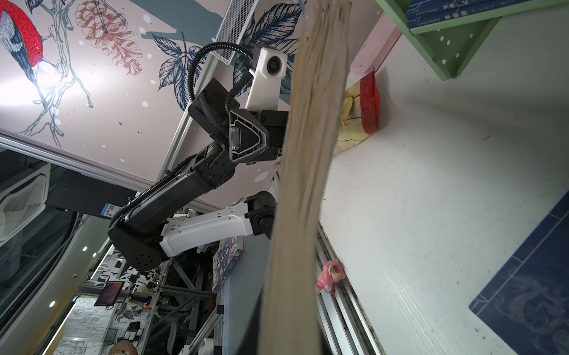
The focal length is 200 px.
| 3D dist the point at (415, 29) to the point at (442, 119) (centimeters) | 13.7 |
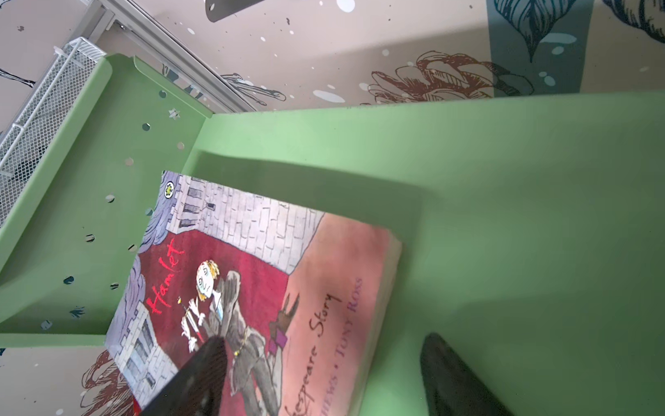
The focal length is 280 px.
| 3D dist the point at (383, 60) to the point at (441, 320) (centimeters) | 37.3 |
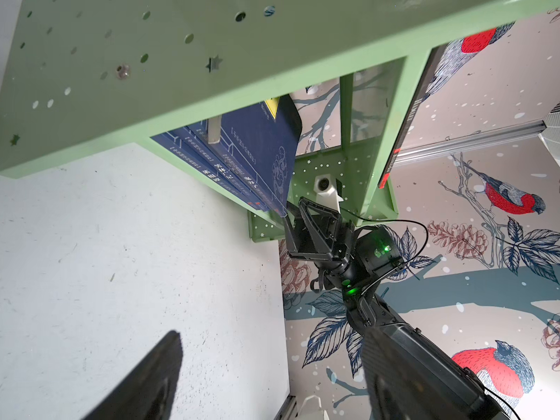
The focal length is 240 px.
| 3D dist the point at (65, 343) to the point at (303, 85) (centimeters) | 24.9 |
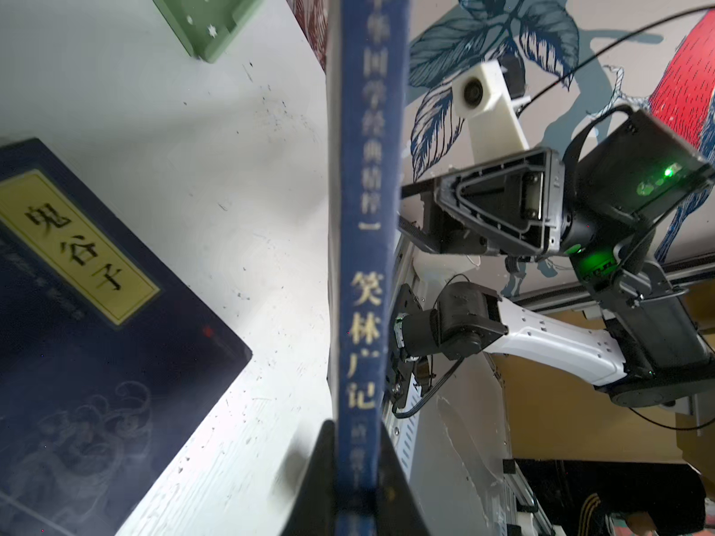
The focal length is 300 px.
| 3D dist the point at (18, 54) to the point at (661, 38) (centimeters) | 71.7 |
